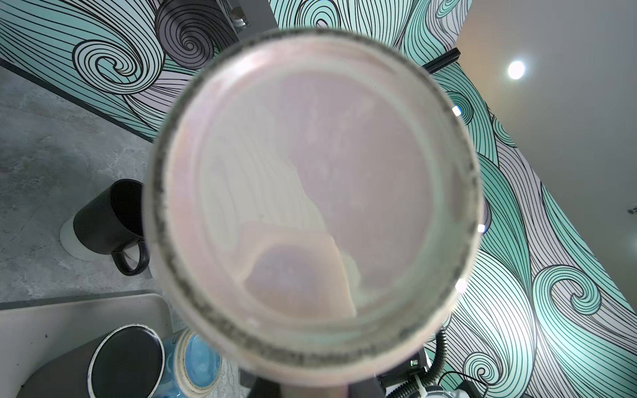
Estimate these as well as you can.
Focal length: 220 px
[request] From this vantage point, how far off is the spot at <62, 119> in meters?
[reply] The camera sees the spot at <62, 119> at a depth of 0.387 meters.
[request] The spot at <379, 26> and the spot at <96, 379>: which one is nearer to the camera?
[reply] Weighing the spot at <379, 26> against the spot at <96, 379> for camera distance, the nearer is the spot at <96, 379>.
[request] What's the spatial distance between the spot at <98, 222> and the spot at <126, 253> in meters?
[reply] The Euclidean distance from the spot at <98, 222> to the spot at <126, 253> measures 0.110 meters.
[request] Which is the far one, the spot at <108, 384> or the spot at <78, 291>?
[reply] In this photo, of the spot at <108, 384> and the spot at <78, 291>, the more distant one is the spot at <78, 291>.
